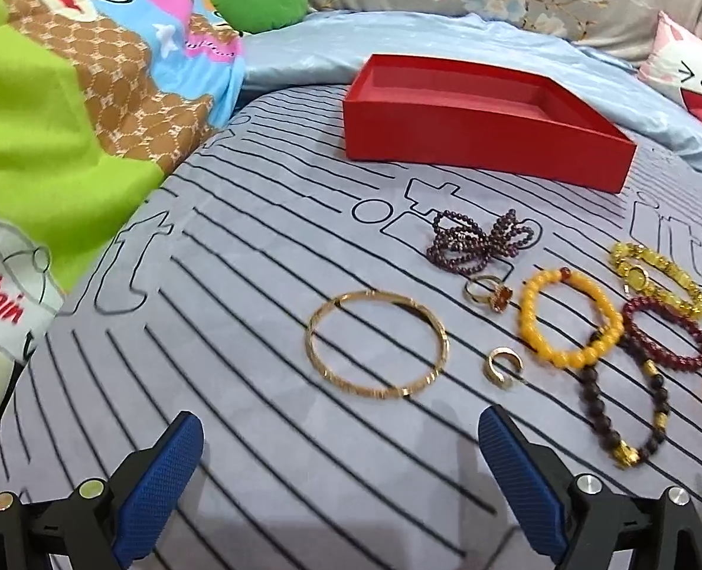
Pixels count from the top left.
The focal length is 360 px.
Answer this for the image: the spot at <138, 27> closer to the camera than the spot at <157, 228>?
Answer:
nope
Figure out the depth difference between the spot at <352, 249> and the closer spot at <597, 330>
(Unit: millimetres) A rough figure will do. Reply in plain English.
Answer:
About 50 millimetres further away.
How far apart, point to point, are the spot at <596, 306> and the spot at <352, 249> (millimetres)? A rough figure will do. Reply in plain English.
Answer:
~141 millimetres
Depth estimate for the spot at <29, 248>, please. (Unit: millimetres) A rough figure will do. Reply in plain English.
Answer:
I'd estimate 186 millimetres.
